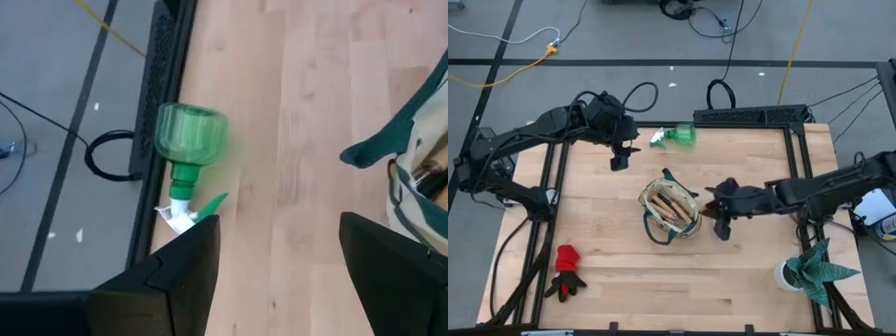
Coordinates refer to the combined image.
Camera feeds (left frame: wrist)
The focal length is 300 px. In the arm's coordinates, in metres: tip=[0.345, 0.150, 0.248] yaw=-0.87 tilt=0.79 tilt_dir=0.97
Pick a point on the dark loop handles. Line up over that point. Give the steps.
Dark loop handles: at (416, 102)
Spot straight below the gripper: (319, 275)
Gap right in the image: about 0.094 m
Gap up in the image: about 0.117 m
Image right, in the arm's axes = (cos(yaw), sin(yaw)) = (cos(-0.87), sin(-0.87)) = (0.645, -0.764)
Image up, in the arm's axes = (-sin(yaw), cos(yaw)) = (0.764, 0.645)
Move = gap right * image right + gap up * image up = 0.094 * (0.645, -0.764) + 0.117 * (0.764, 0.645) = (0.150, 0.004) m
New position = tip + move = (0.345, 0.150) + (0.150, 0.004) = (0.495, 0.154) m
Distance to move = sqrt(0.150^2 + 0.004^2) = 0.150 m
Lined up to begin with (within 0.02 m)? 0.150 >= 0.02, so no
